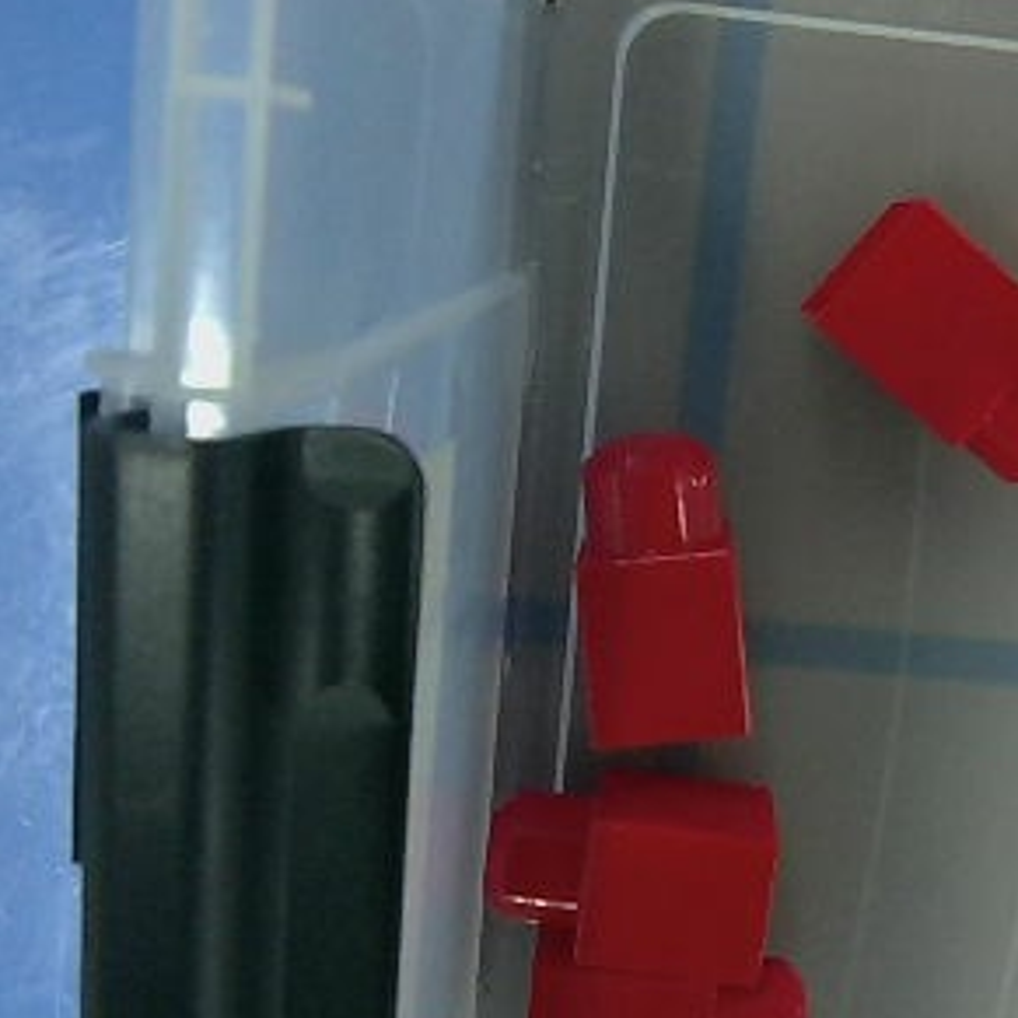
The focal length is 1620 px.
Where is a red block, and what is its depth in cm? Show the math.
Position in the image: (655, 575)
Endpoints: (644, 434), (671, 744)
Size in the image = sqrt((671 - 644)^2 + (744 - 434)^2) = 311 px
Physical size: about 6.1 cm
Depth = focal length * physical size / size in the image = 1620 * 6.1 / 311 = 31.8 cm
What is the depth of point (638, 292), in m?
0.334
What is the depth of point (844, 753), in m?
0.355
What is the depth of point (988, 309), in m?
0.309
